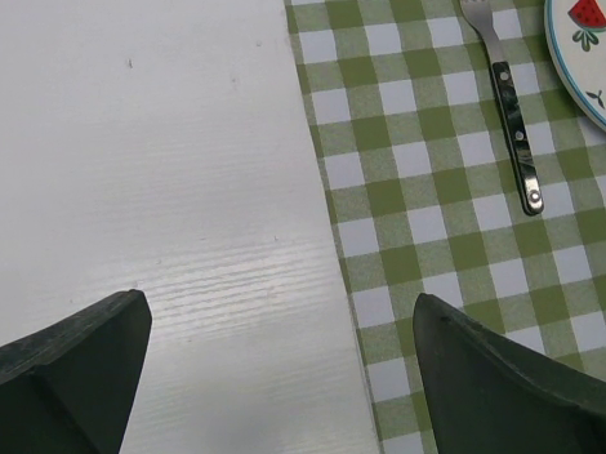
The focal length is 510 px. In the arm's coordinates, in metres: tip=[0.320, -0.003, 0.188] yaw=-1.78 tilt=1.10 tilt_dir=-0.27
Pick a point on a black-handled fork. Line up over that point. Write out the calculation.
Black-handled fork: pixel (502, 72)
Where the gripper would land: (257, 325)
Gap right in the image ≈ 0.174 m
Gap up in the image ≈ 0.185 m
Image right, in the arm's axes = (cos(yaw), sin(yaw)) = (cos(-1.78), sin(-1.78)) = (-0.208, -0.978)
Image up, in the arm's axes = (-sin(yaw), cos(yaw)) = (0.978, -0.208)
Move = gap right × image right + gap up × image up = 0.174 × (-0.208, -0.978) + 0.185 × (0.978, -0.208) = (0.145, -0.209) m
Target = tip + move = (0.320, -0.003) + (0.145, -0.209) = (0.465, -0.212) m
Distance to move = √(0.145² + (-0.209)²) = 0.254 m
Lined up to begin with (within 0.02 m)? 0.254 ≥ 0.02, so no
